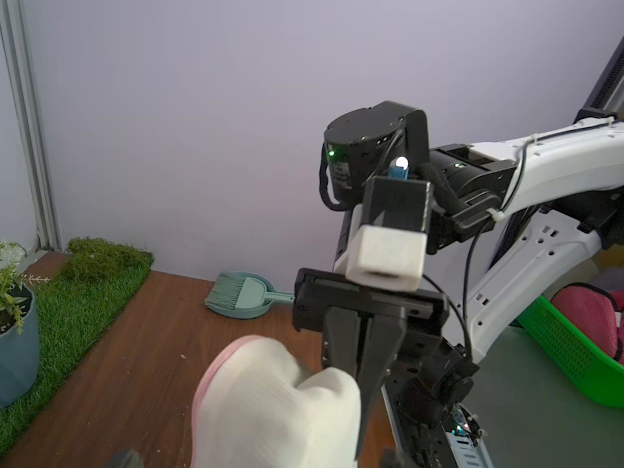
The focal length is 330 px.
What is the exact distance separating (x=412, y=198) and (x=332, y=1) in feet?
1.597

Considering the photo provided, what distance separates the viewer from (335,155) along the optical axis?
10.57 inches

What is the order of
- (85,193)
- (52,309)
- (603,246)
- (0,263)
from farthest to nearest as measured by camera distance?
1. (85,193)
2. (52,309)
3. (603,246)
4. (0,263)

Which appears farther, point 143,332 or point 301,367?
point 143,332

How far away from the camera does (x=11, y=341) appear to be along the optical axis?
325 mm

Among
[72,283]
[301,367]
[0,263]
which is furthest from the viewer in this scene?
[72,283]

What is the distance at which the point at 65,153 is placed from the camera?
0.587 metres

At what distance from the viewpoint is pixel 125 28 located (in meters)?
0.524

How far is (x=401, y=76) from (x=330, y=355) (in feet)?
1.706

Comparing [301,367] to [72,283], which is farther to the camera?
[72,283]

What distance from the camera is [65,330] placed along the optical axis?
471 millimetres

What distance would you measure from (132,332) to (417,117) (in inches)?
20.39

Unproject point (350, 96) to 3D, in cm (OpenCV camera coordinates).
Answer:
(5.8, -21.4, 61.1)

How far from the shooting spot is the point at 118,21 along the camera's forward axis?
0.520 metres

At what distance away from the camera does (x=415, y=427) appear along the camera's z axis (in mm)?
507

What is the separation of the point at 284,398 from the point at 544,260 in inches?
16.83

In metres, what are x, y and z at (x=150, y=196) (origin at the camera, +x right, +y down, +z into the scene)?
(-0.328, -0.069, 0.642)

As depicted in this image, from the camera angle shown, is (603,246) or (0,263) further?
(603,246)

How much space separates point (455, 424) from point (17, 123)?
34.15 inches

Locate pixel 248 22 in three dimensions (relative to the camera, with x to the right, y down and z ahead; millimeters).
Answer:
(-105, -307, 547)

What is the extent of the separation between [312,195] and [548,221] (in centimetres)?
36.1

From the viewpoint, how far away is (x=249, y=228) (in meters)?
0.696

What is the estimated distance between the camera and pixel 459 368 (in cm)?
46.1
